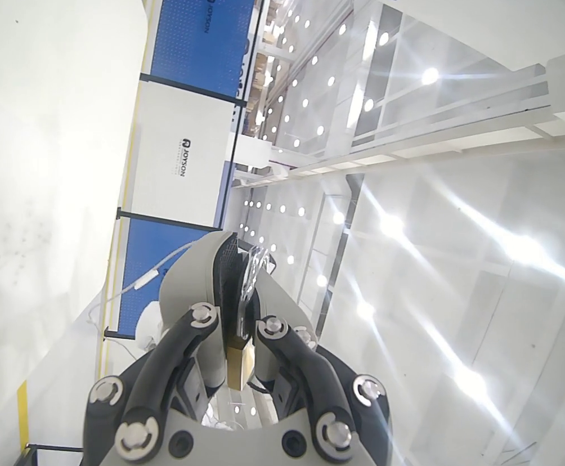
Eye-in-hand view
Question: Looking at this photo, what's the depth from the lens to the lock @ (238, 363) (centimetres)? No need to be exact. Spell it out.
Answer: eleven centimetres

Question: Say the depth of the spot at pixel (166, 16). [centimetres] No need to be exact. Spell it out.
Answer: two hundred forty-five centimetres

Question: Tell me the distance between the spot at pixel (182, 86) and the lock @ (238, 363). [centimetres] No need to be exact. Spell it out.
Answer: three hundred six centimetres

